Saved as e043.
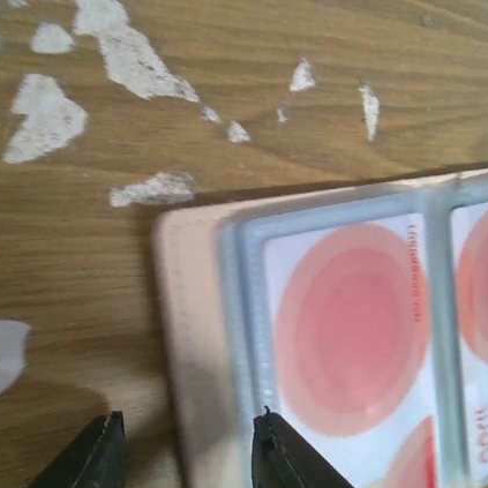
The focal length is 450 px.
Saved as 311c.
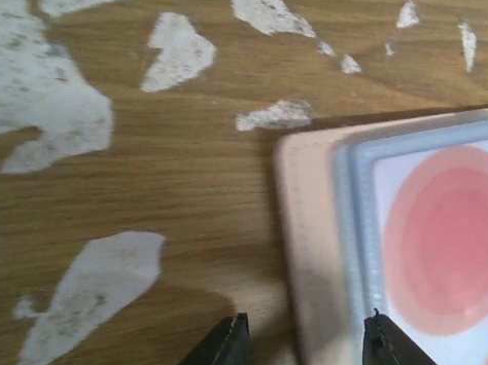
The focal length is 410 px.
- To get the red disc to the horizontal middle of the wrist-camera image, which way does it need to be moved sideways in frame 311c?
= left
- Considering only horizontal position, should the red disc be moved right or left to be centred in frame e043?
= left
